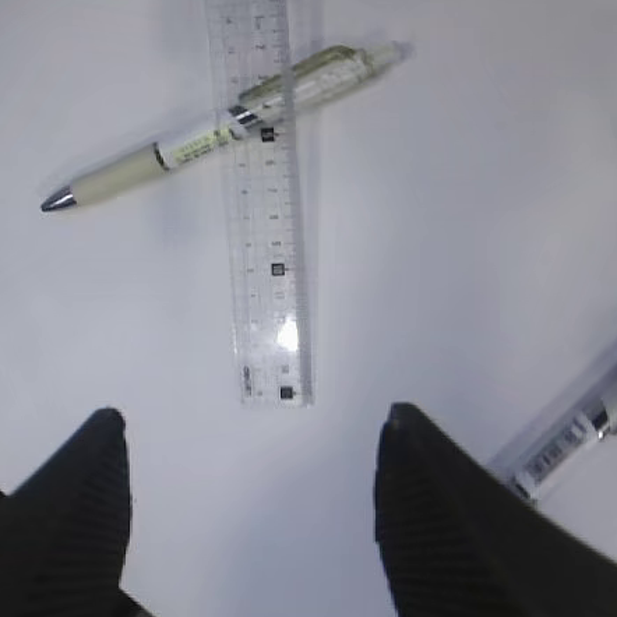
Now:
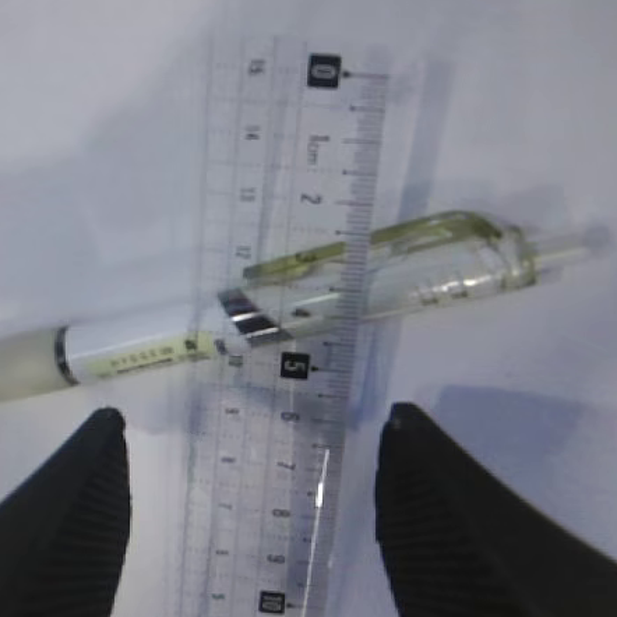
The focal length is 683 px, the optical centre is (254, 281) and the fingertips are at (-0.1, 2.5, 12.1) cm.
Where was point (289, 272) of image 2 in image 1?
[258, 90]
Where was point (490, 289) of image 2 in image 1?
[354, 81]
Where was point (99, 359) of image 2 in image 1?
[176, 149]
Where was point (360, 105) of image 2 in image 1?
out of view
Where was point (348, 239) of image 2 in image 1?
[281, 65]
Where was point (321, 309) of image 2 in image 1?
[275, 104]
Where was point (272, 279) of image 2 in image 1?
[251, 96]
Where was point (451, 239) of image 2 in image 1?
[333, 59]
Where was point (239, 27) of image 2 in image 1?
out of view
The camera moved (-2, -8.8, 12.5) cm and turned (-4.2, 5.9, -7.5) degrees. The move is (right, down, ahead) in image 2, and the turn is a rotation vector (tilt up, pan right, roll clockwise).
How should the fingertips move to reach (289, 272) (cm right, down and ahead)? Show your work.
In image 1: (258, 90)
Lens distortion: small
With the camera's turn undone = (258, 90) rotated by (4.2, -5.9, 7.5) degrees = (216, 32)
Parallax in y = 32 - 272 = -240 px
Pixels from centre = 32 - 281 = -249 px
Depth = (focal length · move down - pixels from centre · move ahead) / parallax = (683 · (-8.8) - (-249) · 12.5) / (-240) = (-6010.4 - (-3112.5)) / (-240) = -2897.9 / (-240) = 12.1 cm
Right of the camera = (x - centre x) · depth / focal length = (289 - 254) · 12.1 / 683 = 0.6 cm
Down from the camera = (y - centre y) · depth / focal length = (272 - 281) · 12.1 / 683 = -0.2 cm
Offset = (right, down, depth) - fingertips = (0.6, -0.2, 12.1) - (-0.1, 2.5, 12.1) = (0.7, -2.7, 0.0) cm
Between the fingers? no
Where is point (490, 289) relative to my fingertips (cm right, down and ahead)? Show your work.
In image 1: (354, 81)
Lens distortion: small
With the camera's turn undone = (354, 81) rotated by (4.2, -5.9, 7.5) degrees = (313, 39)
Parallax in y = 39 - 289 = -250 px
Pixels from centre = 39 - 281 = -242 px
Depth = (focal length · move down - pixels from centre · move ahead) / parallax = (683 · (-8.8) - (-242) · 12.5) / (-250) = (-6010.4 - (-3025)) / (-250) = -2985.4 / (-250) = 11.9 cm
Right of the camera = (x - centre x) · depth / focal length = (490 - 254) · 11.9 / 683 = 4.1 cm
Down from the camera = (y - centre y) · depth / focal length = (289 - 281) · 11.9 / 683 = 0.1 cm
Offset = (right, down, depth) - fingertips = (4.1, 0.1, 11.9) - (-0.1, 2.5, 12.1) = (4.2, -2.4, -0.2) cm
Between the fingers? no
